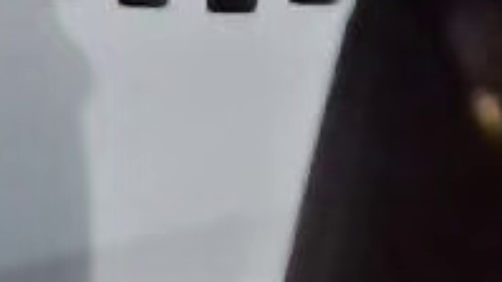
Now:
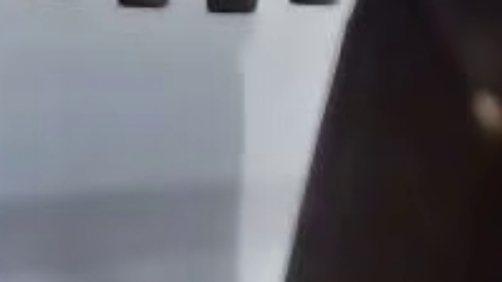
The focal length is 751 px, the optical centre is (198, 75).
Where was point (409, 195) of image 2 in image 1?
on the gripper
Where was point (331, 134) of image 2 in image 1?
on the gripper
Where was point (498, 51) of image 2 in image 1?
on the gripper
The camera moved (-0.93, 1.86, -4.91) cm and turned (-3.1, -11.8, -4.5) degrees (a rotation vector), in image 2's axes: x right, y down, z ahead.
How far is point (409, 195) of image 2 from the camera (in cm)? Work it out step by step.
Match in image 1: it moves with the camera, so can't triangulate
Estimated depth ≈ 5.8 cm
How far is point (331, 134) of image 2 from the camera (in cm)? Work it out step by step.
Match in image 1: it moves with the camera, so can't triangulate
Estimated depth ≈ 7.8 cm
